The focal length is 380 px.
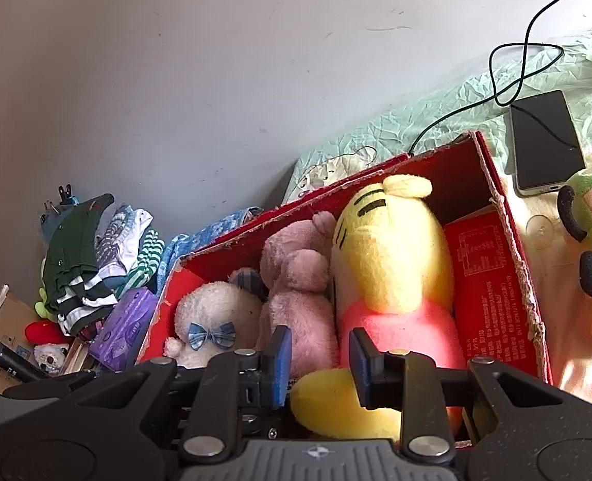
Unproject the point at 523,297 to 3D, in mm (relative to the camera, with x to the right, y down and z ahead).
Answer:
(92, 23, 136)

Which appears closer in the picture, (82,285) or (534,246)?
(534,246)

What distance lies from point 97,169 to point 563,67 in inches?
37.01

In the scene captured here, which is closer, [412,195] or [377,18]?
[412,195]

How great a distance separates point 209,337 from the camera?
29.7cm

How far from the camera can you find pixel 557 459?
4.4cm

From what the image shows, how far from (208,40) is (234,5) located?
0.077 meters

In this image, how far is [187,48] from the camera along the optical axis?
0.576 meters

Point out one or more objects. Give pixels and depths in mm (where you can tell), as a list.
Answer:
- yellow tiger plush (391, 257): 173 mm
- blue bow (224, 335): 297 mm
- mauve plush bear (301, 298): 218 mm
- phone (545, 143): 330 mm
- red cardboard box (520, 288)

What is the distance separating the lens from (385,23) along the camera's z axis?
1.614 feet

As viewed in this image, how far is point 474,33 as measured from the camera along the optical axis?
1.531ft

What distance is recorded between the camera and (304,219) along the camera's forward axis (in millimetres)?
297

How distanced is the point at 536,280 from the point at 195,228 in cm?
77.2

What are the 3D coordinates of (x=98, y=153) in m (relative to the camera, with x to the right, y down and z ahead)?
(-0.452, -0.196, 0.781)

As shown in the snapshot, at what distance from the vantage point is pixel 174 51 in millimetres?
582

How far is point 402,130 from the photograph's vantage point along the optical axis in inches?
20.85

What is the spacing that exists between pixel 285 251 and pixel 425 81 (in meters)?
0.431

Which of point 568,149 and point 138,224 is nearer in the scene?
point 568,149
